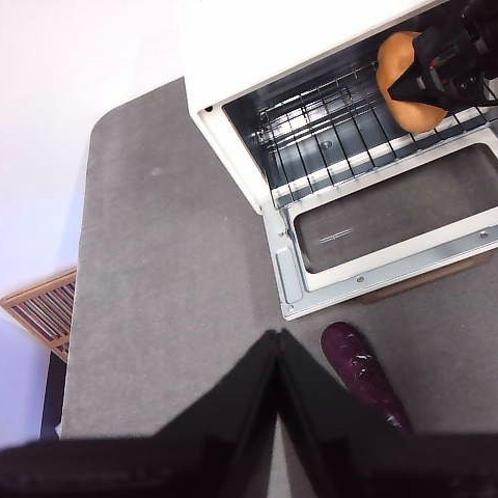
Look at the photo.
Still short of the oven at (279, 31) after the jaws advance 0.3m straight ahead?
yep
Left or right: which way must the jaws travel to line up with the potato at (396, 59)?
right
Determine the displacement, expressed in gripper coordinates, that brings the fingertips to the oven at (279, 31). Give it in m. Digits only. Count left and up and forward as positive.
[-0.002, 0.108, 0.388]
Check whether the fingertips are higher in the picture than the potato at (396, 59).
nope
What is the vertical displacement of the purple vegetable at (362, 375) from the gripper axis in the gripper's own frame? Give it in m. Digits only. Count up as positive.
-0.178
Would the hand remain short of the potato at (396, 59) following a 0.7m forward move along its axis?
nope
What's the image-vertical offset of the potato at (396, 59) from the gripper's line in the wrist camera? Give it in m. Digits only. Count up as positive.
0.083
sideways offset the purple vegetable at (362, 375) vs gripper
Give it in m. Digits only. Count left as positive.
-0.075
